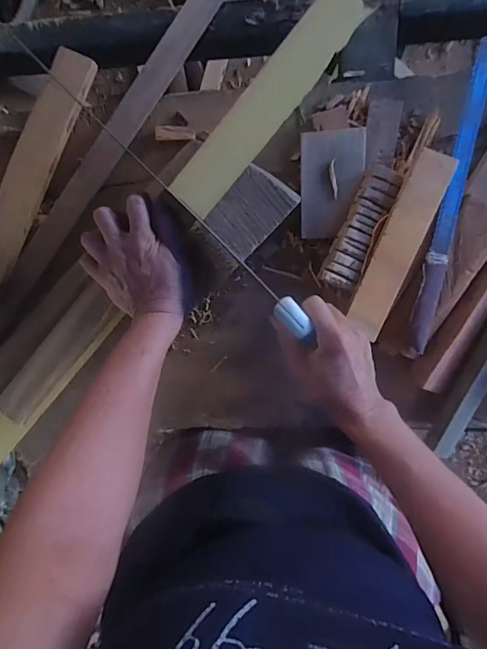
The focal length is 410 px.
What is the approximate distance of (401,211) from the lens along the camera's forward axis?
43.4 centimetres

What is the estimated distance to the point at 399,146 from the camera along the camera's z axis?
455 millimetres

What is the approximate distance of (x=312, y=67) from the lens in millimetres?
376

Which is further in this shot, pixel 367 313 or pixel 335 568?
pixel 367 313

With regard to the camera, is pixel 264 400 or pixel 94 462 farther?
pixel 264 400

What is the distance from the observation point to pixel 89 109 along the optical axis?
0.474 metres

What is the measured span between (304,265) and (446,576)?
0.329m

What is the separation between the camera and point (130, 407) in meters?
0.337

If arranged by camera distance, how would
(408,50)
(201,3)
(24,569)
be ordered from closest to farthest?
(24,569) < (201,3) < (408,50)

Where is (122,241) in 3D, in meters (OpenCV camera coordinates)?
(-0.116, -0.080, 0.382)

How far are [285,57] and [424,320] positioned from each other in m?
0.303

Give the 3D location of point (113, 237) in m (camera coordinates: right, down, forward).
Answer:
(-0.124, -0.083, 0.382)

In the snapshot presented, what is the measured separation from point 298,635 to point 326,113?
0.458 metres

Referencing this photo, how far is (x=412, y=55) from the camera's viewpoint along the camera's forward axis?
3.327 feet

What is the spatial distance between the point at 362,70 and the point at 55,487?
51.0cm

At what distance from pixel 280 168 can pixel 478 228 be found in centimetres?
22.4

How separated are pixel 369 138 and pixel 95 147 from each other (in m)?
0.319

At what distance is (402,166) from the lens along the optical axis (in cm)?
45.9

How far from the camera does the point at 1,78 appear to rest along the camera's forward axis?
0.577 meters

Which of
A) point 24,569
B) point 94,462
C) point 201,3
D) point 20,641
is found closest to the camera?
point 20,641

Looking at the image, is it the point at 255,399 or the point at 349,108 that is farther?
the point at 255,399

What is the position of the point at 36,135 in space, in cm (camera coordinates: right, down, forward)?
(-24.8, -22.6, 47.0)

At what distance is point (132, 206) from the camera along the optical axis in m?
0.373
